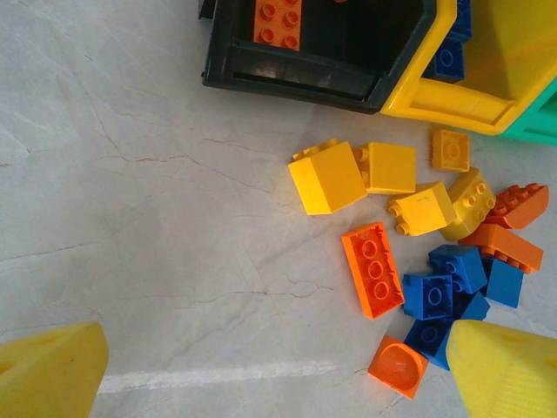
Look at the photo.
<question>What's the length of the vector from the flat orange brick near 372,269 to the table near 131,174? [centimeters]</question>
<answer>17.6 cm</answer>
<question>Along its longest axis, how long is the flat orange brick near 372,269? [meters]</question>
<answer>0.065 m</answer>
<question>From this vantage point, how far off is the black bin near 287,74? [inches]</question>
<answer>7.9 in</answer>
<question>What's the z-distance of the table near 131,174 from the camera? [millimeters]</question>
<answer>200 mm</answer>
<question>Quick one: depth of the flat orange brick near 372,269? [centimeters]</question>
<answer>25.1 cm</answer>
